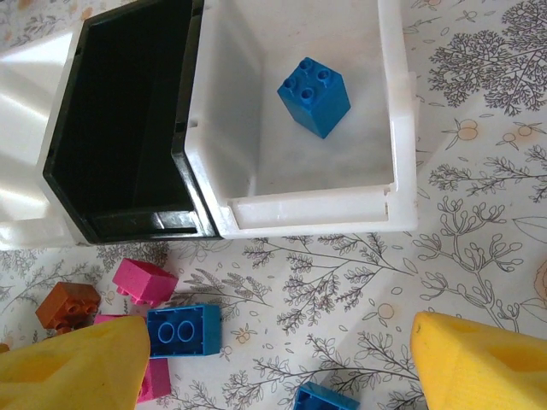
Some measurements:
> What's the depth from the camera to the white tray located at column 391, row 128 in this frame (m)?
Its depth is about 0.155 metres.
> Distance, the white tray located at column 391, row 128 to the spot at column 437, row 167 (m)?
About 0.077 metres.
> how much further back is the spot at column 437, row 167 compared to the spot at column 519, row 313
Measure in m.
The spot at column 437, row 167 is farther by 0.038 metres.
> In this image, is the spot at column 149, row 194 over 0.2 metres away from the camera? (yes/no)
yes
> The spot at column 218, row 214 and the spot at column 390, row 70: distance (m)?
The distance is about 0.125 metres.
